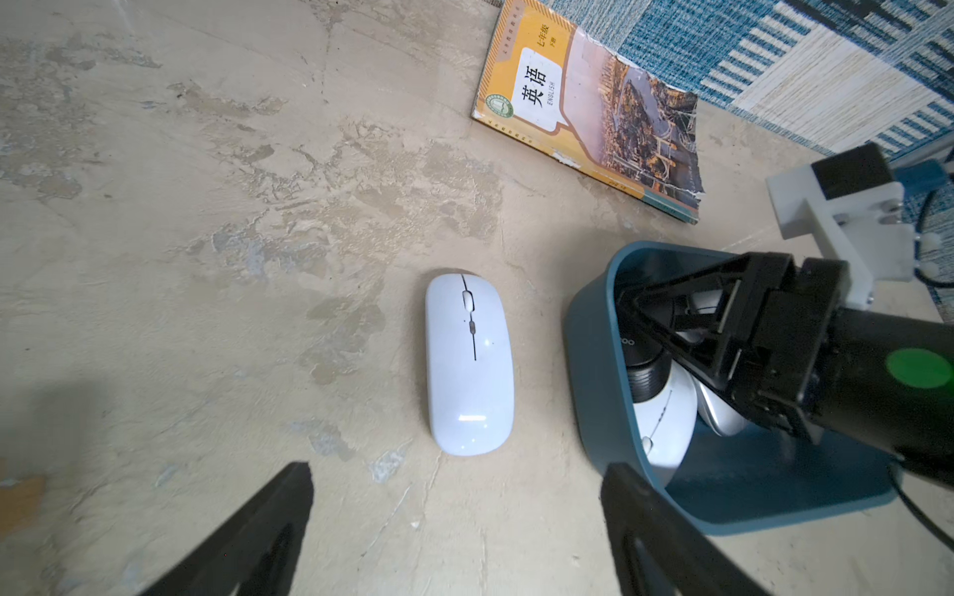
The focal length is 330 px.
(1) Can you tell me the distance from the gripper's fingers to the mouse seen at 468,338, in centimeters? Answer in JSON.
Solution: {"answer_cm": 11.4}
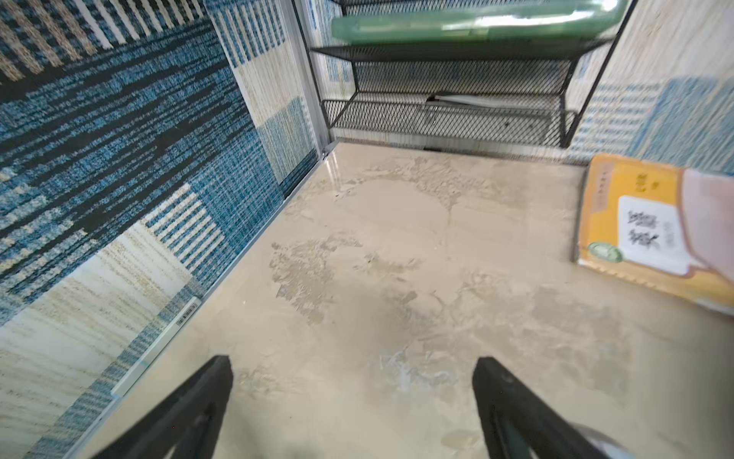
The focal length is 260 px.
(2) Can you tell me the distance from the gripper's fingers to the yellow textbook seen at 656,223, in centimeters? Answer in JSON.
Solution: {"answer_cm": 37.8}
